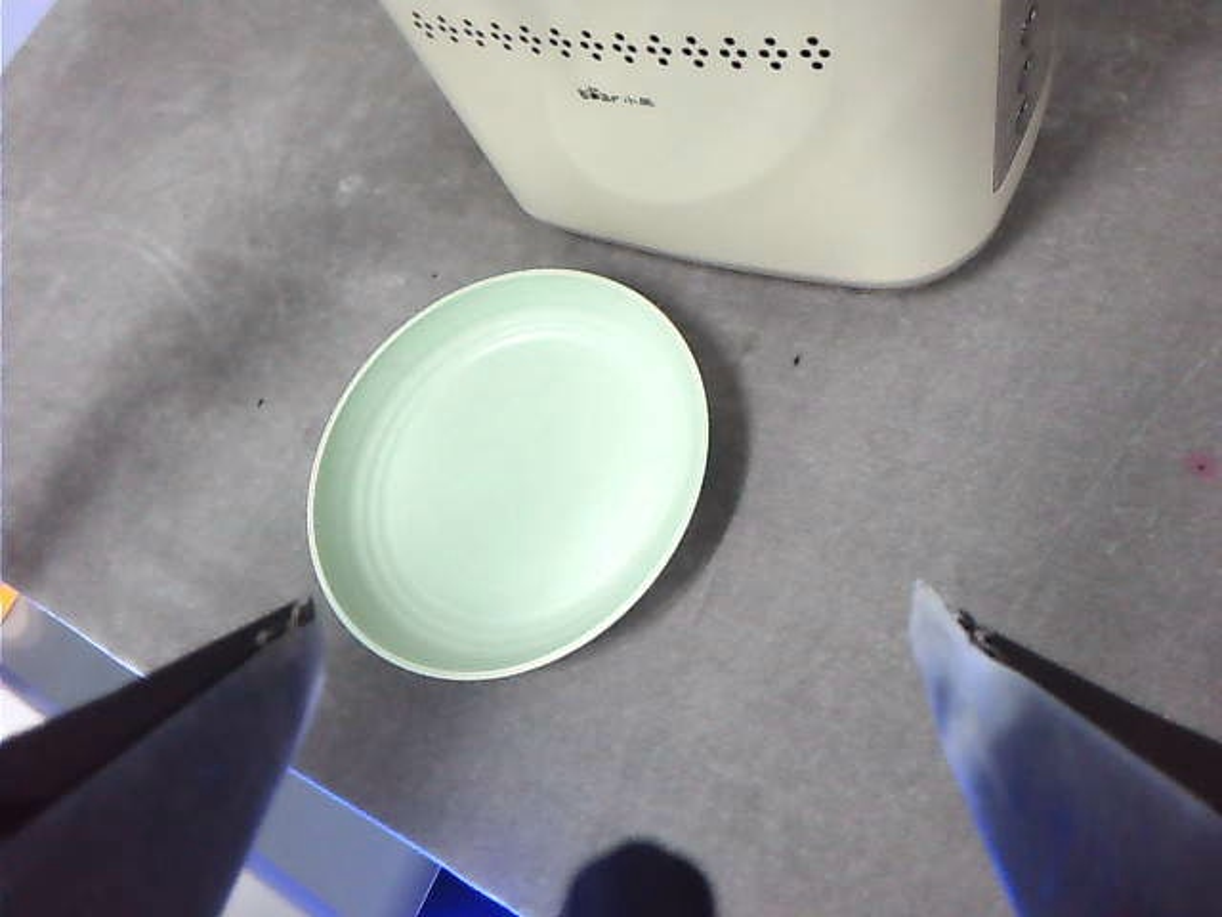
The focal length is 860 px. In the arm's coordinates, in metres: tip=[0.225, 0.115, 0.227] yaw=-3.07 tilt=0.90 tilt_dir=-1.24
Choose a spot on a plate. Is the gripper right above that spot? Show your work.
Plate: pixel (508, 470)
Where the gripper would land: (796, 796)
Gap right in the picture ≈ -0.124 m
Gap up in the picture ≈ 0.146 m
Picture right, in the arm's axes = (cos(yaw), sin(yaw)) = (cos(-3.07), sin(-3.07)) = (-0.997, -0.072)
Picture up, in the arm's axes = (-sin(yaw), cos(yaw)) = (0.072, -0.997)
Move = gap right · picture right + gap up · picture up = -0.124 · (-0.997, -0.072) + 0.146 · (0.072, -0.997) = (0.134, -0.137) m
Target = tip + move = (0.225, 0.115) + (0.134, -0.137) = (0.359, -0.022) m
Length of the move = √(0.134² + (-0.137)²) = 0.192 m
Lined up (within 0.02 m)? 0.192 ≥ 0.02, so no
